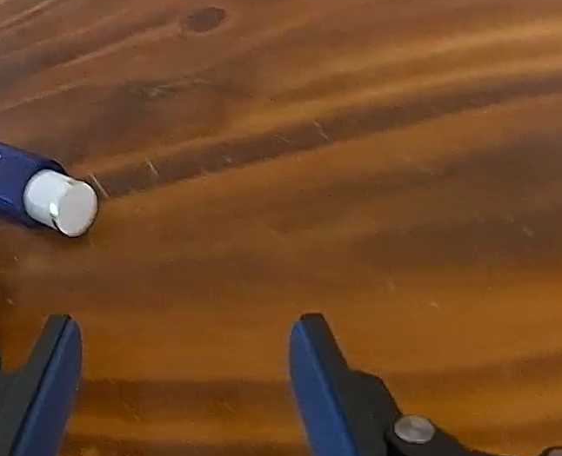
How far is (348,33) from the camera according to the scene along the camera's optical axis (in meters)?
0.20

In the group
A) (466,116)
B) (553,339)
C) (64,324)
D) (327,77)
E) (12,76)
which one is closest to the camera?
(64,324)

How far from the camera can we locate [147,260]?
0.19 m

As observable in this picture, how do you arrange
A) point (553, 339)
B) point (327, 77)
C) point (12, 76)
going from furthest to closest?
point (12, 76)
point (327, 77)
point (553, 339)

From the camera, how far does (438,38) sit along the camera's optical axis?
7.61 inches

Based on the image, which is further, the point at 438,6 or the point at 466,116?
the point at 438,6

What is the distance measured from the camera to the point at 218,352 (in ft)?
0.55

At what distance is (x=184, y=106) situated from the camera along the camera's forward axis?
0.21 m

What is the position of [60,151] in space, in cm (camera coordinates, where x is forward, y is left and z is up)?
(21.8, 9.6, 3.3)

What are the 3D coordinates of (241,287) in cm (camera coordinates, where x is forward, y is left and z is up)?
(17.4, 1.3, -2.0)

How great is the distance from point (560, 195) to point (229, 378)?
0.399ft

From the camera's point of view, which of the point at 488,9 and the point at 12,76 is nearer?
the point at 488,9

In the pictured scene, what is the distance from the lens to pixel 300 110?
196 mm

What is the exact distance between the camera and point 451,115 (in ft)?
0.59

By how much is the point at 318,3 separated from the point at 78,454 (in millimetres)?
200

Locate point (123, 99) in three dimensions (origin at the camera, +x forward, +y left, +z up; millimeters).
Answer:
(221, 67, 56)

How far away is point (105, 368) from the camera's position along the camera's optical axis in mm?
174

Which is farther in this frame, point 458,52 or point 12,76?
point 12,76

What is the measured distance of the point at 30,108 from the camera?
23.6 cm

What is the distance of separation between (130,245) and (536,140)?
15.0 centimetres

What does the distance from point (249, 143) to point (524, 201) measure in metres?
0.10

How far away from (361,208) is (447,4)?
9.7 centimetres

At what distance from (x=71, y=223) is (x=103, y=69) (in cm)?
8.5
